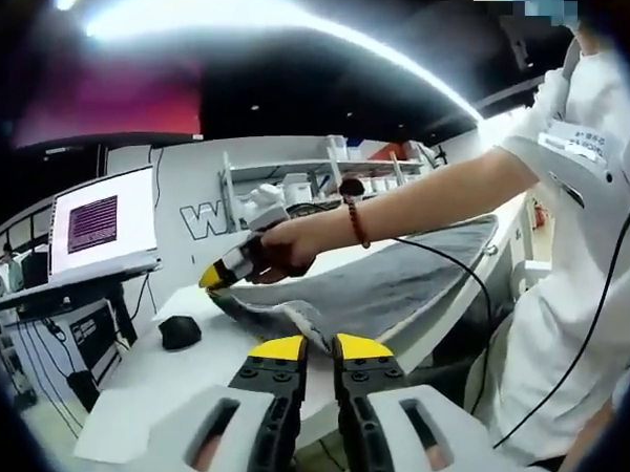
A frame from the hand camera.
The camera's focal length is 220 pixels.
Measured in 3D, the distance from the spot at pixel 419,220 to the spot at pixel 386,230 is 4 cm.
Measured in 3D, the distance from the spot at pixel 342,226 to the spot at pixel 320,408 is 21 cm.
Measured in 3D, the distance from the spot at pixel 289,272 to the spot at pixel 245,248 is 8 cm.
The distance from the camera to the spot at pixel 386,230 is 27 cm.
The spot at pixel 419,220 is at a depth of 26 cm.
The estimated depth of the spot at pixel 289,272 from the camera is 34 cm.
